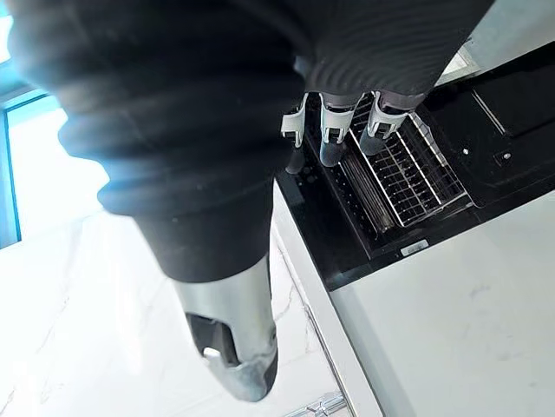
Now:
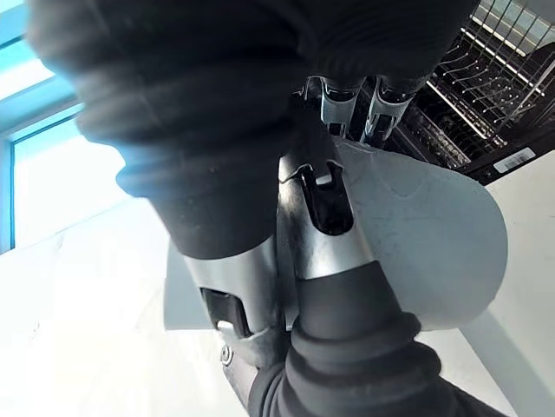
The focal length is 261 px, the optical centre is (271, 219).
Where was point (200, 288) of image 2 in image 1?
on the gripper
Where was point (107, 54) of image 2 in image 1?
on the gripper
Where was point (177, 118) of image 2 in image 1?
on the gripper
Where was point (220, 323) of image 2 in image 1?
on the gripper
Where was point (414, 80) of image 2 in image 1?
on the gripper
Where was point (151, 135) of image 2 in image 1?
on the gripper
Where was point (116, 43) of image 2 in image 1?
on the gripper
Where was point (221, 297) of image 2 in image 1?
on the gripper
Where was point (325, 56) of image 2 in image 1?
on the gripper
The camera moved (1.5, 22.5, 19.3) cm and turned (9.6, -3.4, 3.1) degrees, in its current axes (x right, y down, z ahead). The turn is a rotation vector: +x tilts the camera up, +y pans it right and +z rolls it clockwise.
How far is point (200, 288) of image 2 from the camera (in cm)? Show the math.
Same point in image 1: it moves with the camera, so can't triangulate
Estimated depth ≈ 7.5 cm
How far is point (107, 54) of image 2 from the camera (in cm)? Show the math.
Same point in image 1: it moves with the camera, so can't triangulate
Estimated depth ≈ 4.3 cm
